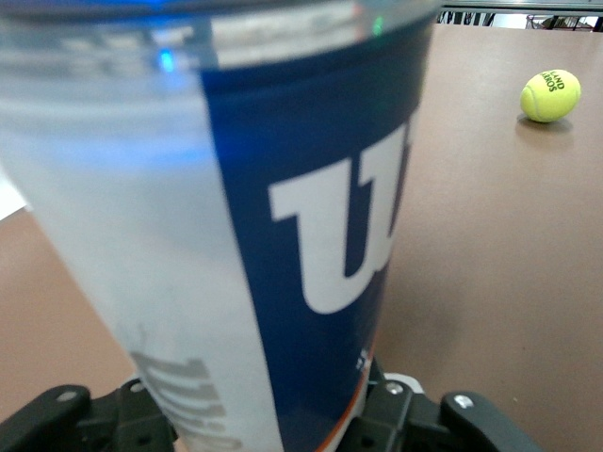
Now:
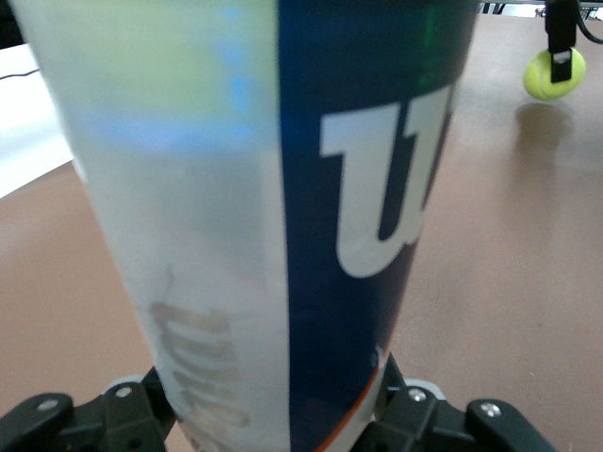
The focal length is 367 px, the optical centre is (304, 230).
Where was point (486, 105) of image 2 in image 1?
[475, 121]
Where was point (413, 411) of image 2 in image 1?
on the gripper
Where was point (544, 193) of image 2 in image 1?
[530, 211]
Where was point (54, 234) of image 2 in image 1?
[45, 260]
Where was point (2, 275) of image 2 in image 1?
out of view
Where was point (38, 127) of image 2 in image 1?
hidden
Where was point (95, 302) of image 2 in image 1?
[85, 332]
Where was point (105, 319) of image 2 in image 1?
[95, 349]
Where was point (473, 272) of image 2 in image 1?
[459, 295]
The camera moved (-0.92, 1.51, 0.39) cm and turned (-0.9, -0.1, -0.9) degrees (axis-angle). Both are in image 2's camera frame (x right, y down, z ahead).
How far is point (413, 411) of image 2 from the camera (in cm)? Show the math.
In image 1: it moves with the camera, so can't triangulate
Depth ≈ 10.4 cm
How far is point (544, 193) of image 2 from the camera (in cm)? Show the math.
In image 1: (530, 211)
Lens distortion: small
With the camera's turn undone = (530, 211) rotated by (0.9, 0.1, 0.9) degrees = (531, 209)
Shift in y = 209 - 193 = 16 px
Pixels from centre = 209 - 230 = -21 px
Depth = (focal length × move down - pixels from centre × move ahead) / shift = (367 × 1.51 - (-21) × 0.39) / 16 = (554.17 - (-8.19)) / 16 = 562.36 / 16 = 35.1 cm
